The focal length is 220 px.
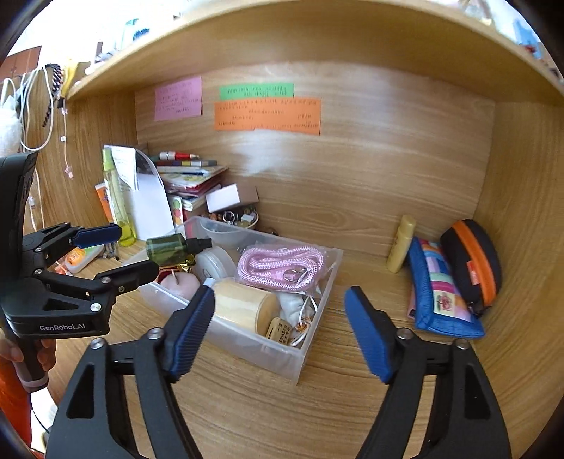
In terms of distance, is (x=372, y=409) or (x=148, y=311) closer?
(x=372, y=409)

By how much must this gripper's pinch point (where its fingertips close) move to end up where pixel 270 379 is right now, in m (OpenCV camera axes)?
(-0.009, 0.123, 0.073)

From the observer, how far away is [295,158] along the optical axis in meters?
0.37

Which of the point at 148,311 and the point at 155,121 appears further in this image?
the point at 155,121

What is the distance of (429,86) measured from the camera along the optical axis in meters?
0.22

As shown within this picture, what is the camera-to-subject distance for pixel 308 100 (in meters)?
0.31

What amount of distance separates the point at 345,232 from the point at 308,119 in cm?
21.7

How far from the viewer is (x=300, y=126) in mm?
340

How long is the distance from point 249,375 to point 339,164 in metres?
0.34

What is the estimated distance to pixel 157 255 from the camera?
25.9cm

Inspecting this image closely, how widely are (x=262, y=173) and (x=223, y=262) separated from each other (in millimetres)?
201

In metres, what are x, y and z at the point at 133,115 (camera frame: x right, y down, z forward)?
(-0.381, -0.313, 0.416)

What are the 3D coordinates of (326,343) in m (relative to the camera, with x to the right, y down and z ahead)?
(0.061, 0.136, 0.244)

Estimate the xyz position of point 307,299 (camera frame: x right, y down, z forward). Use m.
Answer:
(0.032, 0.072, 0.234)

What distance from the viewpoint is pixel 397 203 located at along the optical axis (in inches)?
13.57

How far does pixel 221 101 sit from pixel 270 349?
0.42 metres

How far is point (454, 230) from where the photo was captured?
26.8 cm

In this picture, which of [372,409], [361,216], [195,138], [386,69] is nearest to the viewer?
[372,409]

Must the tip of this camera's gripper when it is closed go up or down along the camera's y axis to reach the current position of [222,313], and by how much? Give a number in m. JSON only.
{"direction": "down", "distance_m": 0.043}

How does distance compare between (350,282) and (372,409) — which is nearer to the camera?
(372,409)

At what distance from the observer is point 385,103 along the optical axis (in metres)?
0.27

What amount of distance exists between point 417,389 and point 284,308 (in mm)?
197

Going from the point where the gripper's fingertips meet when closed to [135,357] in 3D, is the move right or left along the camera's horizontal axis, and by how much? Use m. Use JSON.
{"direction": "left", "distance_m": 0.050}

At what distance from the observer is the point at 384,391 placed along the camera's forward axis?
0.580ft

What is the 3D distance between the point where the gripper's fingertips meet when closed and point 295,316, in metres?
0.11

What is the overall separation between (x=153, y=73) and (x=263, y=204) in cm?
34.8

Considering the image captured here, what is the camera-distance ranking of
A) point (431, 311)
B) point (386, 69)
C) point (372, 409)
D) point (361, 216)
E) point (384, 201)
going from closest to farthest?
1. point (372, 409)
2. point (431, 311)
3. point (386, 69)
4. point (384, 201)
5. point (361, 216)
